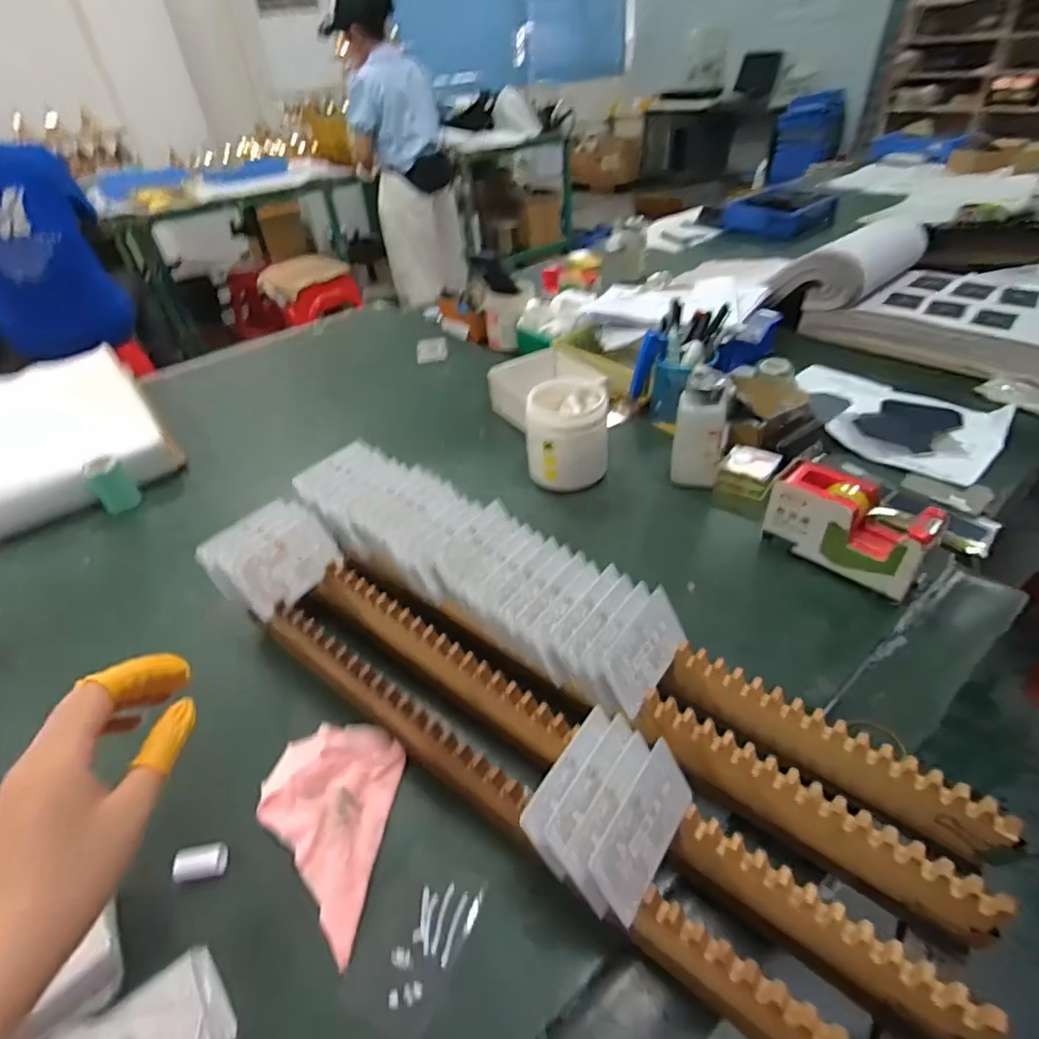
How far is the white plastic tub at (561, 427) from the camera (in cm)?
68.2
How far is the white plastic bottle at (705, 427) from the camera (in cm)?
64.0
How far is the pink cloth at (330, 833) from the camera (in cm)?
39.9
